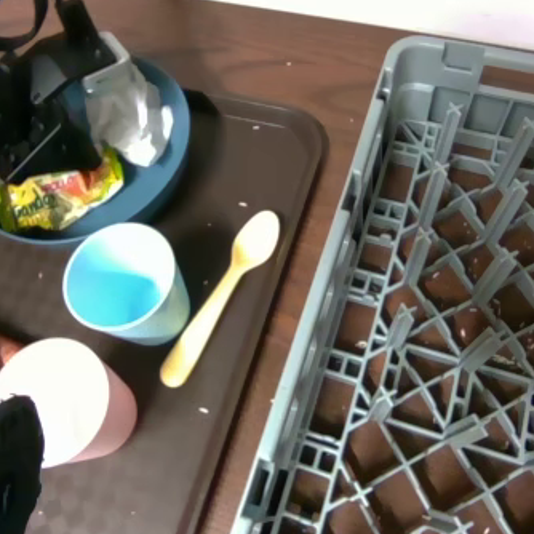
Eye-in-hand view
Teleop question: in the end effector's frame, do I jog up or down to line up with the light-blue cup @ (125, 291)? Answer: down
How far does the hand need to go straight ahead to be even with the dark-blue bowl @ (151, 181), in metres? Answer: 0.370 m
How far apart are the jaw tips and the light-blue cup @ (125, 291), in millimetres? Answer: 321 mm
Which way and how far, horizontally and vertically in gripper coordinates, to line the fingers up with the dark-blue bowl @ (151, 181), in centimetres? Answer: 12.2 cm left, then 6.6 cm down
